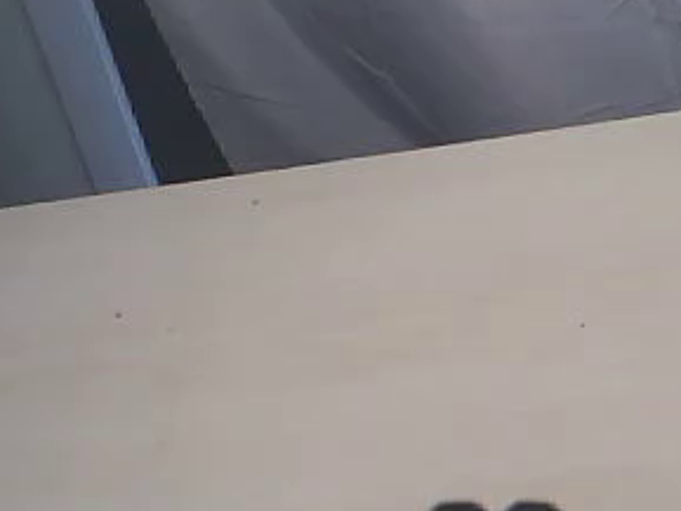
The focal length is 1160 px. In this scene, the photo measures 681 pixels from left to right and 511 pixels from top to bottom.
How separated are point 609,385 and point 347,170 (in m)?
0.277

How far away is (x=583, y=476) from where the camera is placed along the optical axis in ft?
1.314

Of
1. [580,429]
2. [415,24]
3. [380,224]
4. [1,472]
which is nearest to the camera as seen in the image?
[580,429]

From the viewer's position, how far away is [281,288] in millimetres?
571

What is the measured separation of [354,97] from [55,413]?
461mm

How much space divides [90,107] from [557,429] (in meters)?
0.719

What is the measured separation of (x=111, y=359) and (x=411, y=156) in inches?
8.79

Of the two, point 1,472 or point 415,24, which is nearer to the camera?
point 1,472

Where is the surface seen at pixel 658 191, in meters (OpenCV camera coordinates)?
(0.160, -0.032, 0.571)

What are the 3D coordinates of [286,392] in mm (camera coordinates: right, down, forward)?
(-22, 57, 491)

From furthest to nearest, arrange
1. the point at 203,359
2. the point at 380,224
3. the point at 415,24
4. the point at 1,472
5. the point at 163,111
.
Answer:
1. the point at 163,111
2. the point at 415,24
3. the point at 380,224
4. the point at 203,359
5. the point at 1,472

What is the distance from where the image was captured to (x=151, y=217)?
0.682 meters

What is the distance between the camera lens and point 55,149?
3.581 feet

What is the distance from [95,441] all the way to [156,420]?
0.98 inches

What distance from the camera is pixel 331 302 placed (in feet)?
1.800

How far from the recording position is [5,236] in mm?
701

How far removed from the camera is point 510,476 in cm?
41.0

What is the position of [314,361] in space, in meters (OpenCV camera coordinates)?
(-0.011, 0.046, 0.506)

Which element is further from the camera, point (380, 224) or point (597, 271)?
point (380, 224)

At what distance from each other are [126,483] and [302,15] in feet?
1.679

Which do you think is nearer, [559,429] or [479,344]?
[559,429]

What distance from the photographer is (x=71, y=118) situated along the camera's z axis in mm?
1068

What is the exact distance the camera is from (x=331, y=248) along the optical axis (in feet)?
1.959
